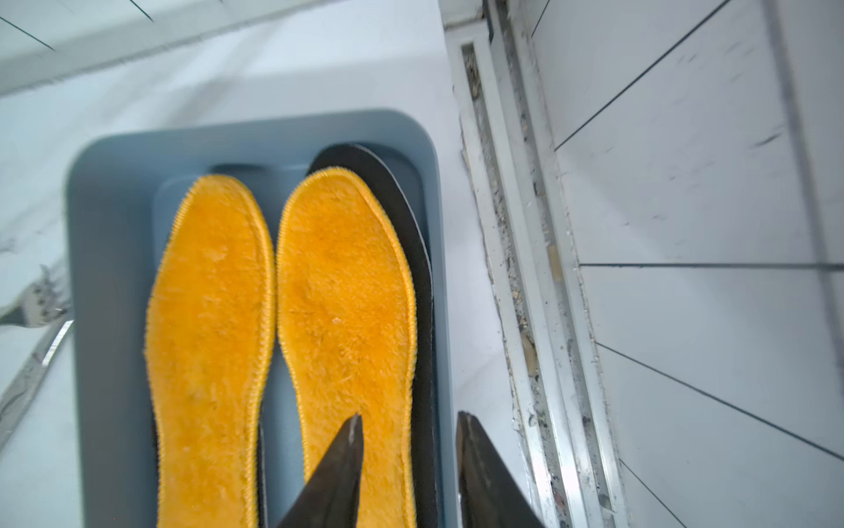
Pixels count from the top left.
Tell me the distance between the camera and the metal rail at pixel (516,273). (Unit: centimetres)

18.8 cm

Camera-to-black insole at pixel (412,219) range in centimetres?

15.3 cm

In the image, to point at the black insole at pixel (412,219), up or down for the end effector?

Up

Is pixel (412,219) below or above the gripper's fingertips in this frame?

Above

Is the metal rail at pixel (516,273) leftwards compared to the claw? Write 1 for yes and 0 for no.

0

